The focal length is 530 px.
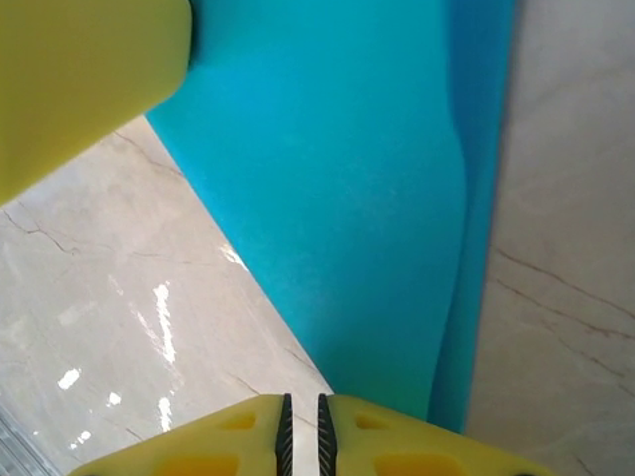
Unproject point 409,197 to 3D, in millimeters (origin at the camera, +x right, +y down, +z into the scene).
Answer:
(12, -6, 72)

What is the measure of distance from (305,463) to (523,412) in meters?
0.06

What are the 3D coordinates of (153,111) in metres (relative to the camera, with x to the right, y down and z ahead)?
(-0.030, -0.023, 0.095)

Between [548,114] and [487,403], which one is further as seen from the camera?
[487,403]

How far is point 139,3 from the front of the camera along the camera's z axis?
0.221 feet

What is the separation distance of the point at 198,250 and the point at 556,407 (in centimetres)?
7.0

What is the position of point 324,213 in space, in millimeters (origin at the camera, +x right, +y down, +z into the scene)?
(1, -4, 82)

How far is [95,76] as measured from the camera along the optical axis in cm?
6.5

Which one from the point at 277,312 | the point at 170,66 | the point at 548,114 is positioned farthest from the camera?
the point at 277,312

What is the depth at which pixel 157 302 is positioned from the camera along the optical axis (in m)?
0.13

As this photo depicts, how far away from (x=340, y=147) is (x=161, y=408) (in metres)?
0.11

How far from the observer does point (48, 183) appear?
13.5 cm

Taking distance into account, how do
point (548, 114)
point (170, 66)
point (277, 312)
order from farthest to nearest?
point (277, 312), point (170, 66), point (548, 114)

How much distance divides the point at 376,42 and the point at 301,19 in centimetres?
1.2

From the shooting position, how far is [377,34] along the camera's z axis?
0.07m

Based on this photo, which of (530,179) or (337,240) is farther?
(337,240)

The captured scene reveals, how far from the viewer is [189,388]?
0.13 metres

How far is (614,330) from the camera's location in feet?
0.21

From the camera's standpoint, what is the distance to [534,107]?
0.06 meters

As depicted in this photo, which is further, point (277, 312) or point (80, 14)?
point (277, 312)

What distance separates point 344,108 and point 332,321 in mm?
37

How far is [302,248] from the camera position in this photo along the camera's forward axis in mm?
88
